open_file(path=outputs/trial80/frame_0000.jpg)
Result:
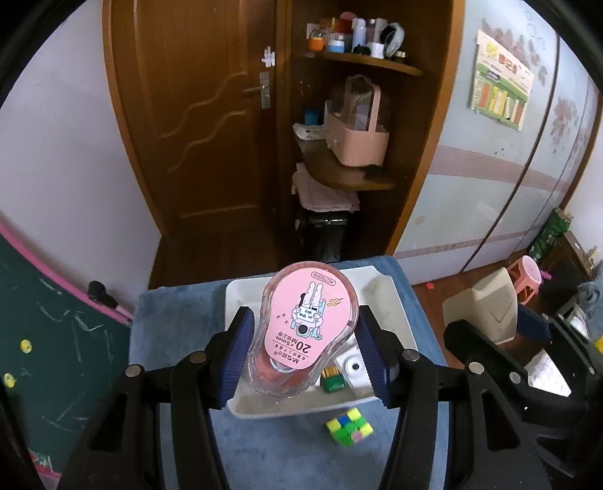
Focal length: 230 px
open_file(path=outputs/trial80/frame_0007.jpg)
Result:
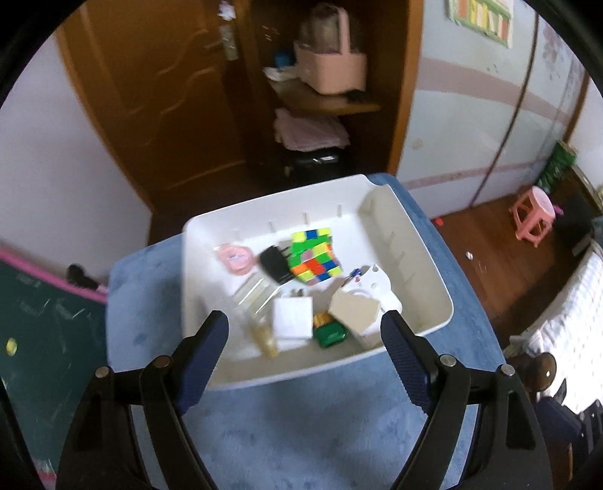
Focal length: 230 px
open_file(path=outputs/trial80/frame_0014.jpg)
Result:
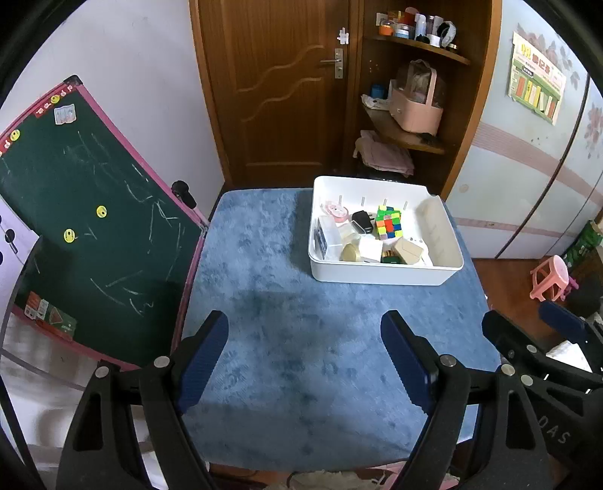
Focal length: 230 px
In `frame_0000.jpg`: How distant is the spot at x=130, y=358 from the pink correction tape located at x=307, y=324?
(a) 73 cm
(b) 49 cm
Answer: (b)
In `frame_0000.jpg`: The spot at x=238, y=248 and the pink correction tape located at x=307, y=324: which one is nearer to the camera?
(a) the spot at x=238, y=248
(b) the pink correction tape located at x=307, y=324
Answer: (b)
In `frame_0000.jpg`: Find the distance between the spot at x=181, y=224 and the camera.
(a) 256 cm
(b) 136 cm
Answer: (b)
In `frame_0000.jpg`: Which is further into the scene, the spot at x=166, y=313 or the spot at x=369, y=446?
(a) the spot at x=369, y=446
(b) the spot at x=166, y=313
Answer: (b)
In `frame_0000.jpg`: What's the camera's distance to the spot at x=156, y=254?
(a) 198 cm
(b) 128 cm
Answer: (b)
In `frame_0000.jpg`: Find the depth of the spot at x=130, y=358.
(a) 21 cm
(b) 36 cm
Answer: (b)
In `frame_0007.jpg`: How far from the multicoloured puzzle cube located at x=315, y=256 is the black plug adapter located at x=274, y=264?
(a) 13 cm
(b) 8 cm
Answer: (b)
